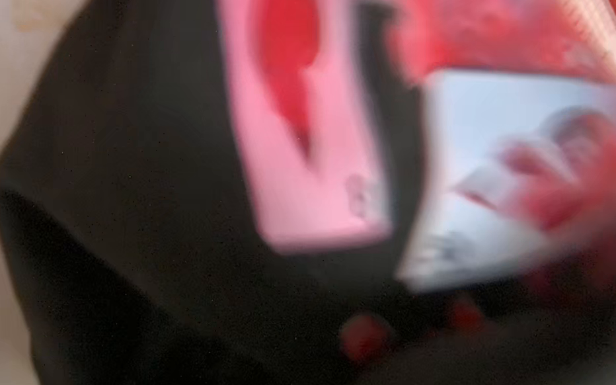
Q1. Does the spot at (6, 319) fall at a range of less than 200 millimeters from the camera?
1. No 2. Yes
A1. 2.

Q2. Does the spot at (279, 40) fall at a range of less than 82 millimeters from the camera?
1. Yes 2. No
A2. 1.

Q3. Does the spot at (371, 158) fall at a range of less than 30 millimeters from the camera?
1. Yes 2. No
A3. 2.

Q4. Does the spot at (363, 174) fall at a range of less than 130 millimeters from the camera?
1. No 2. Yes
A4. 2.

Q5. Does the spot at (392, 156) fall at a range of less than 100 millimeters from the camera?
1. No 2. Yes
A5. 2.

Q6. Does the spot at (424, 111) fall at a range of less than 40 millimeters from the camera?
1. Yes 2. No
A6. 2.

